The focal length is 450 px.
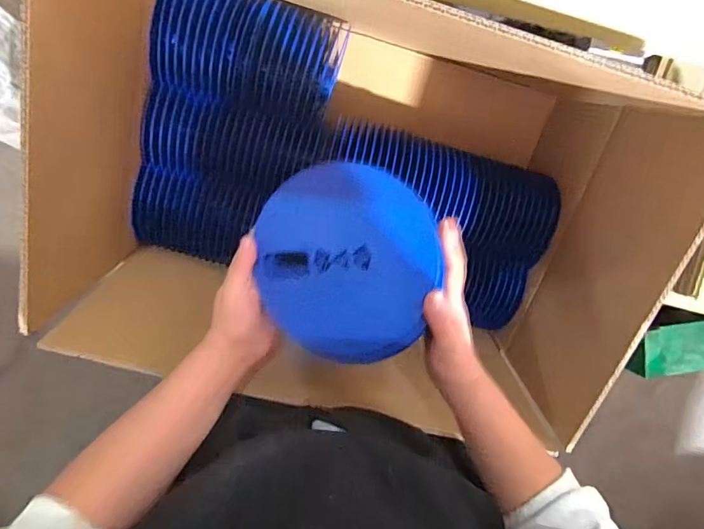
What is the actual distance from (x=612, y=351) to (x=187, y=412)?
0.48 meters

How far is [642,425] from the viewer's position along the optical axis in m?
1.71

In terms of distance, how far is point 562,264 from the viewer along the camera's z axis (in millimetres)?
668

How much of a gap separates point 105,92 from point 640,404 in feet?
6.37

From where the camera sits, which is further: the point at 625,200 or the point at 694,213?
the point at 625,200

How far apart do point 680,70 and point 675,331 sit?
83.9cm

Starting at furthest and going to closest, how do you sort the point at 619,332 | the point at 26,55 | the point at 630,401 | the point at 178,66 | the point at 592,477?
the point at 592,477 > the point at 630,401 > the point at 178,66 > the point at 619,332 > the point at 26,55

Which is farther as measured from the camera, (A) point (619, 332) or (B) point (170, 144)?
(B) point (170, 144)

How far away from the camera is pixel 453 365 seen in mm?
405

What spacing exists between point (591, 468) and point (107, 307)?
2002 millimetres

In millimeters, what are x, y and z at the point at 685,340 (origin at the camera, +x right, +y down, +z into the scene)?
(774, 176, 1036)

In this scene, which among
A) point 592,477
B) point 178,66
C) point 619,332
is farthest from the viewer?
point 592,477

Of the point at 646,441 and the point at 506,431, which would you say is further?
the point at 646,441

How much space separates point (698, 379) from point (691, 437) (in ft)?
0.87

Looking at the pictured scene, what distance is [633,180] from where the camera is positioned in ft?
1.85

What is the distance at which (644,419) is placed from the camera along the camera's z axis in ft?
5.58

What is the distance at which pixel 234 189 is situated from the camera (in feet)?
2.17

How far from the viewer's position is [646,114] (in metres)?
0.56

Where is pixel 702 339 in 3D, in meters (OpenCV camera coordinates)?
(0.819, 0.174, 1.042)

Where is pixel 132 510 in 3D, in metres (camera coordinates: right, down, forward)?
(-0.176, 0.197, 0.357)

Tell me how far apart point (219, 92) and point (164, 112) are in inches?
3.16

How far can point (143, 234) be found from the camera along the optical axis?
667 millimetres

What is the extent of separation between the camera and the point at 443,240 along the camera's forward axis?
0.42 metres
